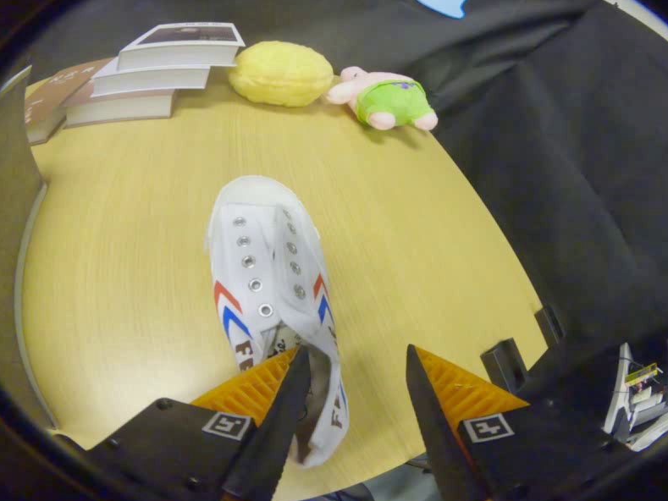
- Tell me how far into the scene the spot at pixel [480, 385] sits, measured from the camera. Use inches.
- 3.6 inches.
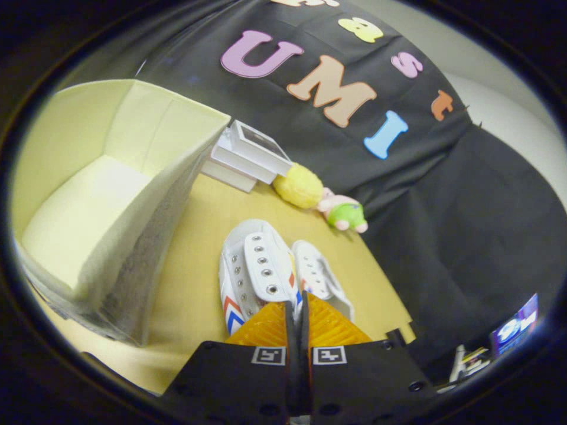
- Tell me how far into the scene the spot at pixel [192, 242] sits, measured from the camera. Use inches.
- 10.0 inches.
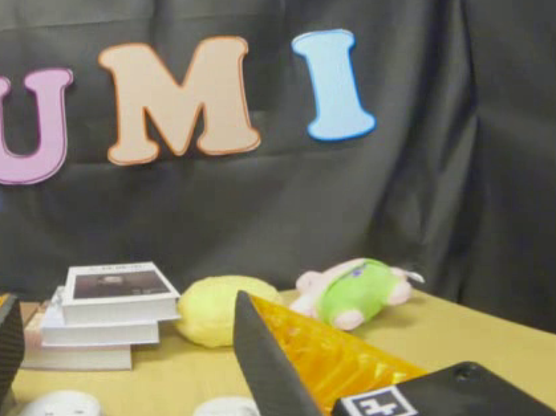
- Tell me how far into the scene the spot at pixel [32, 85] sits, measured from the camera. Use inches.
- 35.1 inches.
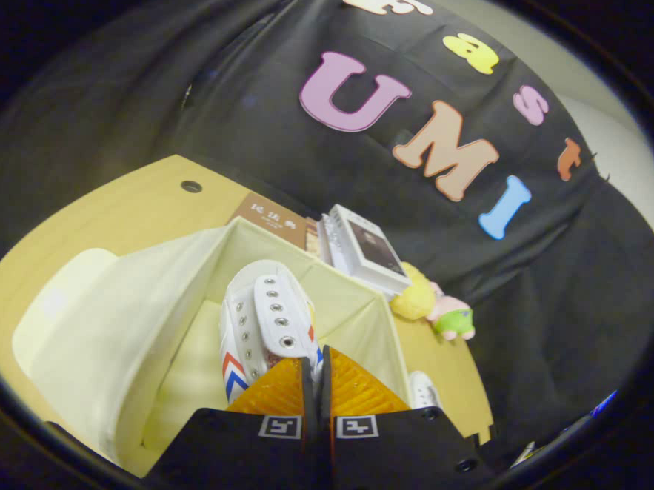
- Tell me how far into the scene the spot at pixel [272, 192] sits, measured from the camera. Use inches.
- 33.0 inches.
